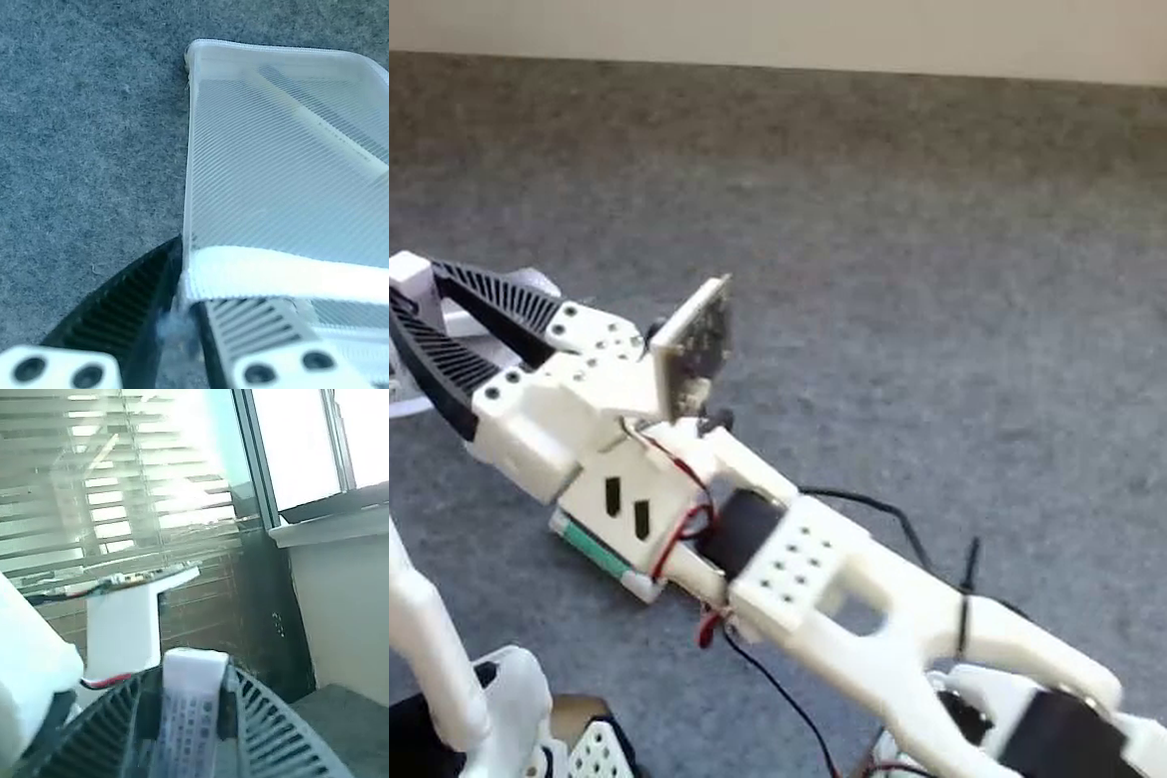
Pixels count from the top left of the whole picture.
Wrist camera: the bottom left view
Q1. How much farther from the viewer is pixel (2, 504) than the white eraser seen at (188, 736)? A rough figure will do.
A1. around 45 centimeters

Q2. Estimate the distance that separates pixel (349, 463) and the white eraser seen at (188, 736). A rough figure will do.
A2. around 75 centimeters

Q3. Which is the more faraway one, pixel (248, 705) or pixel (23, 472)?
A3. pixel (23, 472)

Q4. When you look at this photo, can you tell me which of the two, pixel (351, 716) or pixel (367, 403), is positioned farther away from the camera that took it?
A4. pixel (367, 403)

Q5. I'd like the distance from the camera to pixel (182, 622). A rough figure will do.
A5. around 67 centimeters

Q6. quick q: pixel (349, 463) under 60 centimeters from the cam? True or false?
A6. false

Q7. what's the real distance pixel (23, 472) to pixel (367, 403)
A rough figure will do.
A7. around 59 centimeters

